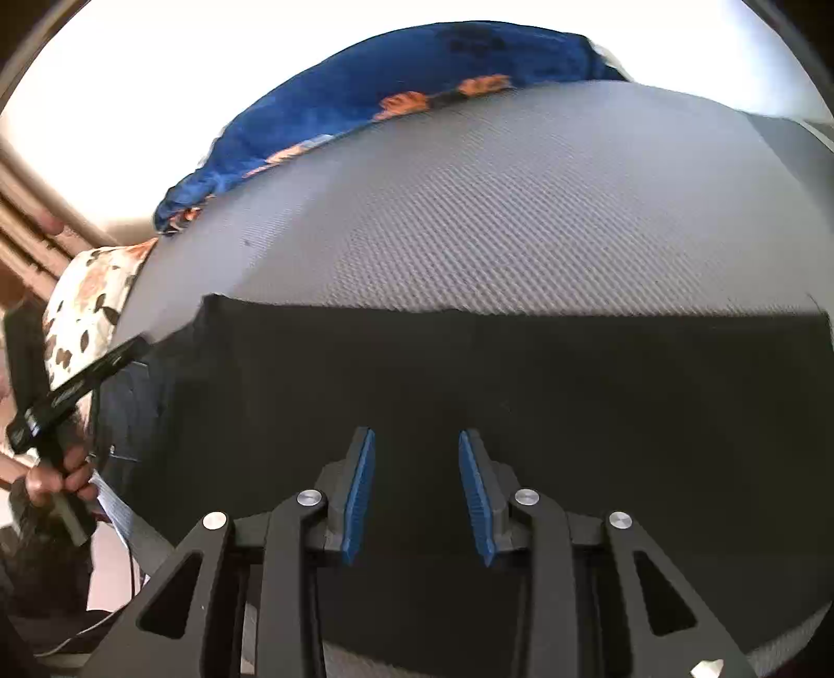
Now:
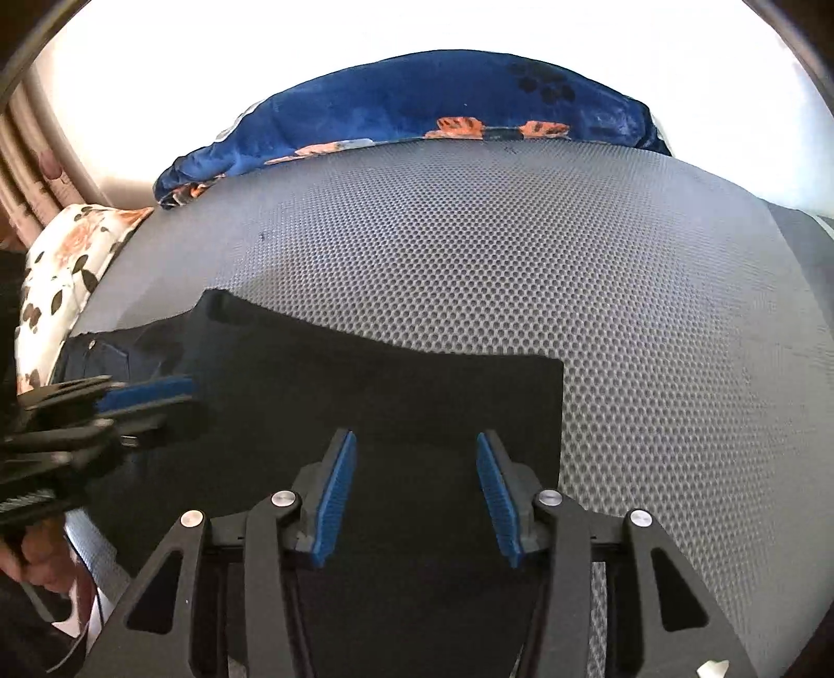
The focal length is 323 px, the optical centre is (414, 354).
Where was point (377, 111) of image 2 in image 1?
[325, 108]
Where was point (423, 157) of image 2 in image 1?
[378, 140]
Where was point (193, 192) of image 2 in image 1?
[188, 216]
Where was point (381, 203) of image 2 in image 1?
[342, 191]
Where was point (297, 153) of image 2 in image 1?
[268, 161]
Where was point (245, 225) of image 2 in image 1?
[235, 237]
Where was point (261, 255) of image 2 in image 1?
[251, 261]
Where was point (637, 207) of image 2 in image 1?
[585, 137]
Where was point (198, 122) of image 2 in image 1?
[178, 154]
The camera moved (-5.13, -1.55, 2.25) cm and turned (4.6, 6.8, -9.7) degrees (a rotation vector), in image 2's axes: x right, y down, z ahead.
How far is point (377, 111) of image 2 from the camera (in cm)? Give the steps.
Match in image 1: (325, 108)
Lens distortion: too large to triangulate
Depth by eye ≈ 29.8 cm
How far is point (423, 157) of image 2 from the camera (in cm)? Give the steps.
Match in image 1: (378, 140)
Lens distortion: too large to triangulate
Depth by eye ≈ 31.5 cm
